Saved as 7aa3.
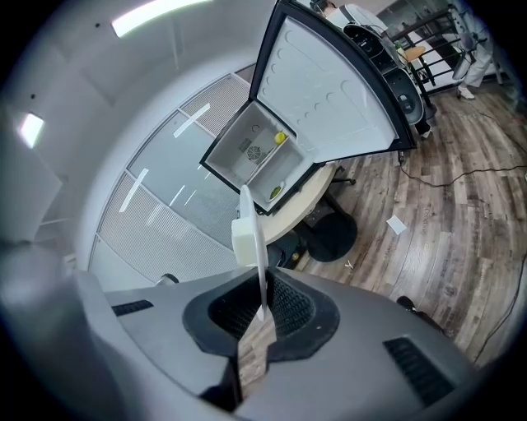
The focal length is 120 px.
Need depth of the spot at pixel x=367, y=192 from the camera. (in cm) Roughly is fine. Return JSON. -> {"value_cm": 103}
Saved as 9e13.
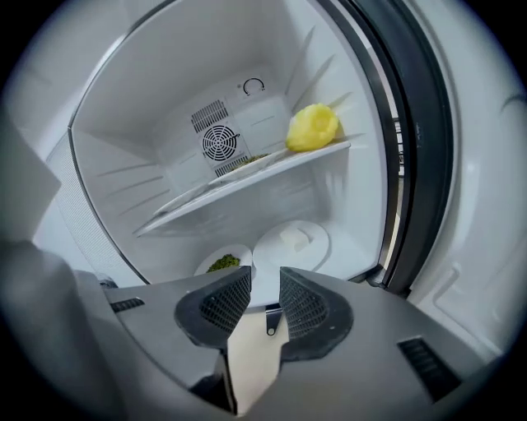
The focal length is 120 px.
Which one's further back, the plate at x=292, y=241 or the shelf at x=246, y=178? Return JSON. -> {"value": "plate"}
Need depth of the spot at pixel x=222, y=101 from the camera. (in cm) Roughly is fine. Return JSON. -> {"value_cm": 22}
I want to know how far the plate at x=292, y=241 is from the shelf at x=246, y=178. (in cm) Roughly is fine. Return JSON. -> {"value_cm": 16}
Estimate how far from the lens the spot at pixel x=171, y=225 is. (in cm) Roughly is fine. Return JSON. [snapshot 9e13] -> {"value_cm": 25}
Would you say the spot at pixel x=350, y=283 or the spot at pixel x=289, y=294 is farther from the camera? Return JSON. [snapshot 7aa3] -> {"value": "spot at pixel x=350, y=283"}
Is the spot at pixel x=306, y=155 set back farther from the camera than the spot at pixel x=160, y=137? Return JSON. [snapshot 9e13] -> {"value": false}
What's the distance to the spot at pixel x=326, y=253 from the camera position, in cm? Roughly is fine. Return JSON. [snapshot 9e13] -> {"value_cm": 19}
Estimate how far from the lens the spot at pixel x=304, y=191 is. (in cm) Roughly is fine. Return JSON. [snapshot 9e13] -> {"value_cm": 30}
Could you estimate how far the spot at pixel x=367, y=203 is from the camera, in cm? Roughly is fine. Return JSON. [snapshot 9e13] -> {"value_cm": 12}
